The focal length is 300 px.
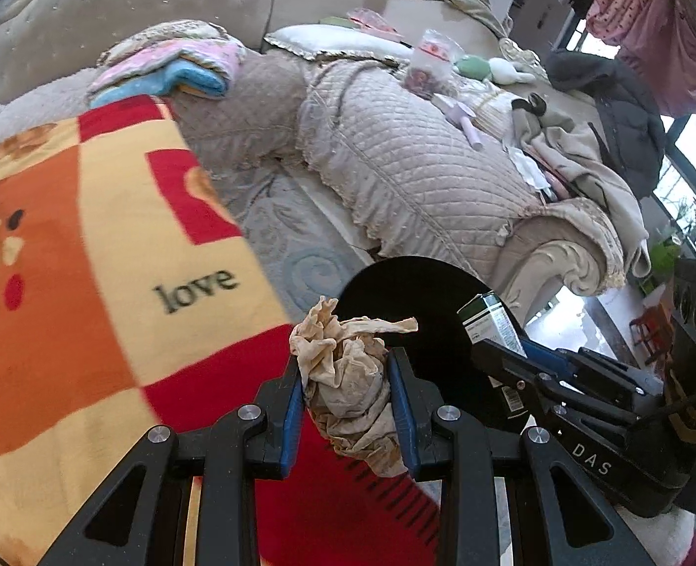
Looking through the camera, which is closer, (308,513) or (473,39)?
(308,513)

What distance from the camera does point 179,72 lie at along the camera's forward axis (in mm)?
589

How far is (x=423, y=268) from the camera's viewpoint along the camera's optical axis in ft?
0.970

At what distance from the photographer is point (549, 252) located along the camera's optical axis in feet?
1.708

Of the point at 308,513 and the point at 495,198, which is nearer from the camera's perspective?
the point at 308,513

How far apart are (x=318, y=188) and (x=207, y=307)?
37.69 inches

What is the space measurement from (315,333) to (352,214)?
0.923 metres

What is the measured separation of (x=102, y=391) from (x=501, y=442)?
193 mm

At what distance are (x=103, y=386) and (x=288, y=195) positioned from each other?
0.978 metres

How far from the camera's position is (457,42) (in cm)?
106.9

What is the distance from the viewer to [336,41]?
39.43 inches

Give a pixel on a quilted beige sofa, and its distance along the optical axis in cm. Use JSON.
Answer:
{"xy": [402, 159], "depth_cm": 74.3}

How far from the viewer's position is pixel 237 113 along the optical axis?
0.843 meters

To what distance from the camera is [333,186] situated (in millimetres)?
1010

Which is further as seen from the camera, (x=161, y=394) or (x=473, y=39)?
(x=473, y=39)

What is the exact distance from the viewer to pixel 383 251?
2.908ft

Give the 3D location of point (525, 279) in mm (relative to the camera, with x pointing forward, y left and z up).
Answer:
(584, -388, 8)

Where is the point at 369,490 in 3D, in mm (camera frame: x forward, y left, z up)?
(144, -12, -117)
